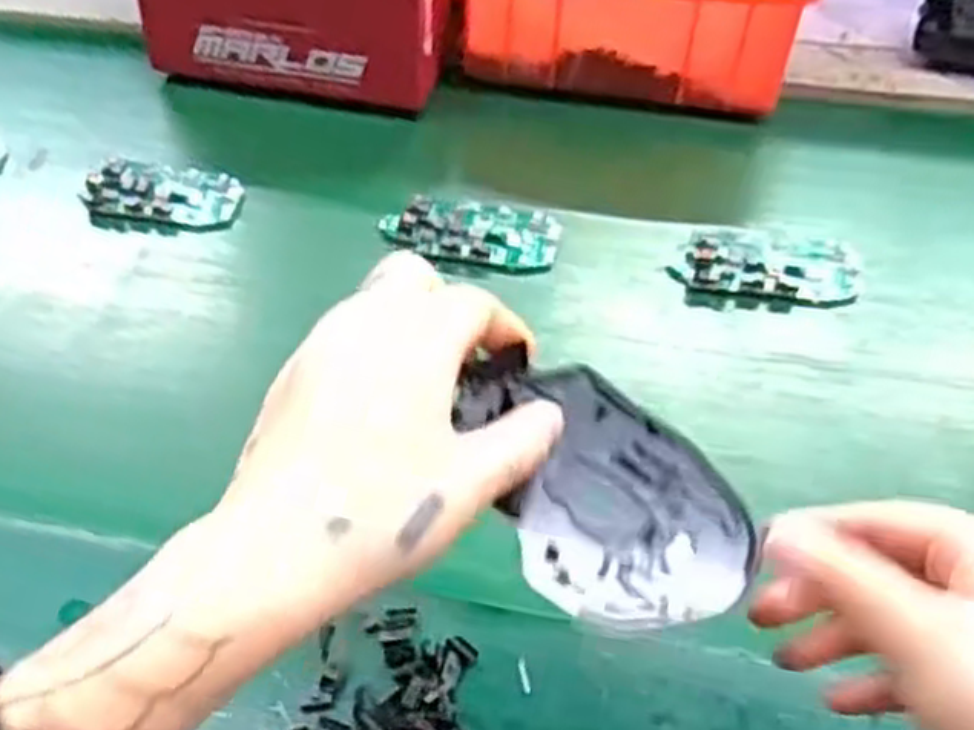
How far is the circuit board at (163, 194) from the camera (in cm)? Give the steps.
Edge pixels: (83, 187), (242, 206)
True size ~ 9.5 cm
Apparent size = sqrt((242 - 83)**2 + (206 - 187)**2) = 160 px
Focal length ~ 1120 px
Depth = focal length * true size / apparent size = 1120 * 9.5 / 160 = 66.5 cm
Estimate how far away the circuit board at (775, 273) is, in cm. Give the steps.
Edge pixels: (665, 267), (861, 278)
True size ~ 10.6 cm
Apparent size = sqrt((861 - 665)**2 + (278 - 267)**2) = 196 px
Depth = focal length * true size / apparent size = 1120 * 10.6 / 196 = 60.6 cm
